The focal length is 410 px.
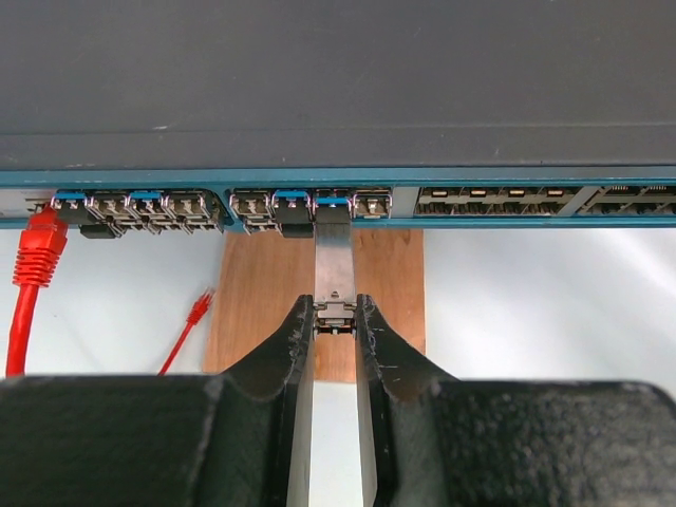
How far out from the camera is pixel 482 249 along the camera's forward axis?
0.461 m

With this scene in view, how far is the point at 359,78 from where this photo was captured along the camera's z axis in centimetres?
15.2

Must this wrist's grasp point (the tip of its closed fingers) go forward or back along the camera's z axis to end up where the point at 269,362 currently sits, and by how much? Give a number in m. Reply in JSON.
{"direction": "back", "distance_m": 0.063}

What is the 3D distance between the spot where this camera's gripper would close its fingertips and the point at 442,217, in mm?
58

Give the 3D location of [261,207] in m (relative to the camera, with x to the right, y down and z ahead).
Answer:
(-0.029, -0.018, 0.151)

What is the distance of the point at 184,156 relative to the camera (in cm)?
14.3

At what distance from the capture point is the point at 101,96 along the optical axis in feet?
0.506

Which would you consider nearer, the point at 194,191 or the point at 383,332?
the point at 383,332

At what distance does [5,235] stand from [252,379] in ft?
1.767

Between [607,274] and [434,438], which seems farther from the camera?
[607,274]

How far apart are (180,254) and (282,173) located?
356 millimetres

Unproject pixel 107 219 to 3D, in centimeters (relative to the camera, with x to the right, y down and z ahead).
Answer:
(-9.2, -1.5, 16.0)

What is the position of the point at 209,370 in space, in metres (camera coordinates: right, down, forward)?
(-0.130, 0.112, 0.406)

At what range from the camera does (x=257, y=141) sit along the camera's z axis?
0.474ft

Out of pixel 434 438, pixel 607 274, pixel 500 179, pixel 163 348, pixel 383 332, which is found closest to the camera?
pixel 434 438

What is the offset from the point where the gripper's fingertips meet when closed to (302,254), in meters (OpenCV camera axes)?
(-0.040, -0.021, 0.291)

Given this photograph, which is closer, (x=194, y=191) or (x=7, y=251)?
(x=194, y=191)

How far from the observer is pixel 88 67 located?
0.160 metres

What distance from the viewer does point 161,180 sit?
14.1cm

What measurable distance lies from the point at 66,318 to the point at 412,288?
1.198 feet

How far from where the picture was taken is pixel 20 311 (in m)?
0.153

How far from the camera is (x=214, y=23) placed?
165mm

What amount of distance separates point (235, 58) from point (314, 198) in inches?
2.58

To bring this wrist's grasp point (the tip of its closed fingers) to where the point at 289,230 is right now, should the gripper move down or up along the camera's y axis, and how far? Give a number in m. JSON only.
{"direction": "up", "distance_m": 0.028}

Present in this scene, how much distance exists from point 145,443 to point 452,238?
1.506 feet

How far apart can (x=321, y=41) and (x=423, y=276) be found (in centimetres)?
31.5

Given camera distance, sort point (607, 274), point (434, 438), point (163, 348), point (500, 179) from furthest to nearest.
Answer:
1. point (607, 274)
2. point (163, 348)
3. point (500, 179)
4. point (434, 438)
